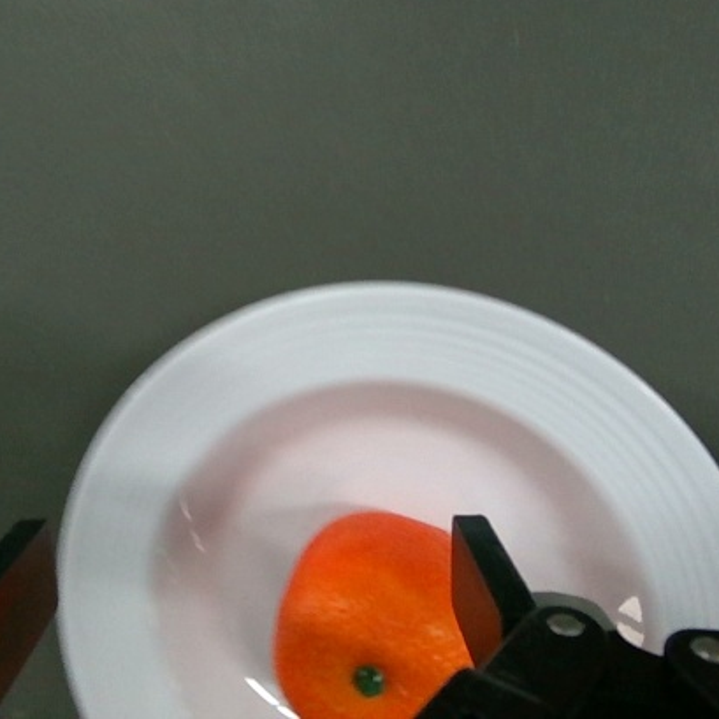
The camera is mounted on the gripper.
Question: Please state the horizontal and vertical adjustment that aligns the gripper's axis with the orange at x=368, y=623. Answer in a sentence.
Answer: Move 29 millimetres right and 27 millimetres down.

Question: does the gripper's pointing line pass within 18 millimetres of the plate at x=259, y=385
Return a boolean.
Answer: False

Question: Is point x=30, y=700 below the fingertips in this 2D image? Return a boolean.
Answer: True.

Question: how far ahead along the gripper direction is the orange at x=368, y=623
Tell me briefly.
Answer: Something like 20 millimetres.

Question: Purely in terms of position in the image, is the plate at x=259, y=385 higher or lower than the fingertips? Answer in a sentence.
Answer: In the image, the plate at x=259, y=385 appears higher than the fingertips.

